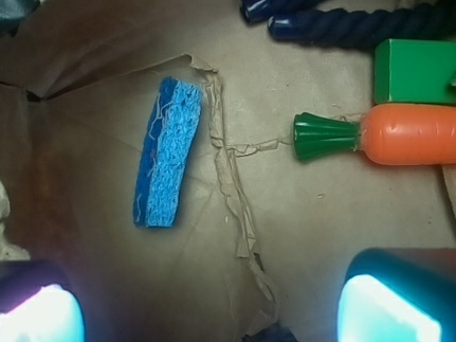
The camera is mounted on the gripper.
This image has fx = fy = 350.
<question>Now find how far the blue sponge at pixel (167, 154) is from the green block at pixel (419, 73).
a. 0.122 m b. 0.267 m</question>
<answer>a.</answer>
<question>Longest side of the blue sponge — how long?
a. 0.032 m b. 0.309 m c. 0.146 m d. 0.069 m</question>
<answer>d.</answer>
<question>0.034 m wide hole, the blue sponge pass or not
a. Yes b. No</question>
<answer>a.</answer>
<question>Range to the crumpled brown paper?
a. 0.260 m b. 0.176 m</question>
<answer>b.</answer>
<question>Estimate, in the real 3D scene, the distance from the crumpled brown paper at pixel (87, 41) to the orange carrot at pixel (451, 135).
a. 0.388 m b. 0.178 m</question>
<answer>b.</answer>
